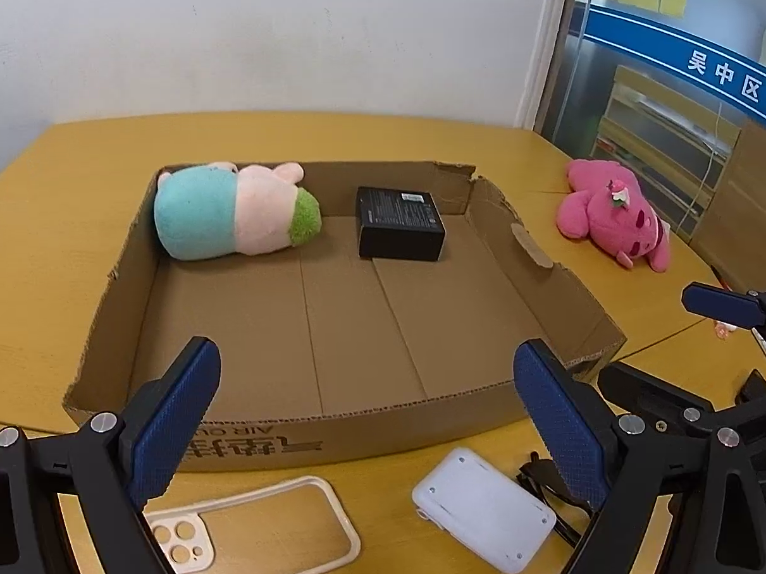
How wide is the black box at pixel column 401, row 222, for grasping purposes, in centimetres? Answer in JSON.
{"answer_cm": 10.4}
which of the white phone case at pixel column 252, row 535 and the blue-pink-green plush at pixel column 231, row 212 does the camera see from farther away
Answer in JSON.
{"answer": "blue-pink-green plush"}
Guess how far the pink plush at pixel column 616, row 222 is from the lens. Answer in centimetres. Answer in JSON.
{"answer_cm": 52.9}
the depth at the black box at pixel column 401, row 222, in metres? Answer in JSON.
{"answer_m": 0.459}
